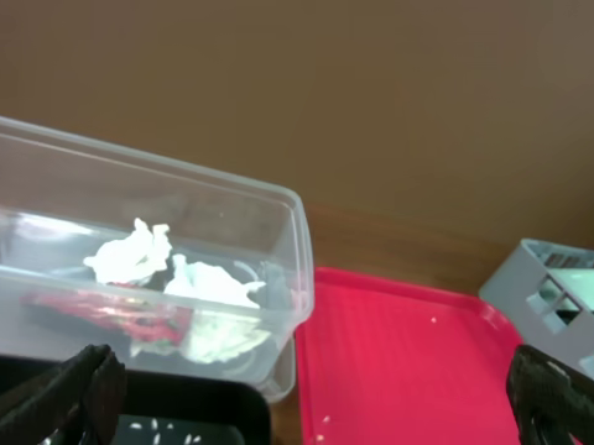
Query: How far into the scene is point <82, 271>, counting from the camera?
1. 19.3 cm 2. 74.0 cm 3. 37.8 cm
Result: 3. 37.8 cm
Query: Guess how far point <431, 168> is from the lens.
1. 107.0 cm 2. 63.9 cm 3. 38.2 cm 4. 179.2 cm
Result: 2. 63.9 cm
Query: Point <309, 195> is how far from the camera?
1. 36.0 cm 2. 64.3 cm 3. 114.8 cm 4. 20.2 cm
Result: 2. 64.3 cm
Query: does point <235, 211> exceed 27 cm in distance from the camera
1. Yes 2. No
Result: 1. Yes
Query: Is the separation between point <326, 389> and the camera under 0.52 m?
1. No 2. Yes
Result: 2. Yes
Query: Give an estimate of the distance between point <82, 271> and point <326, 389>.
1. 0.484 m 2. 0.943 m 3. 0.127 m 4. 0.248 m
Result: 4. 0.248 m
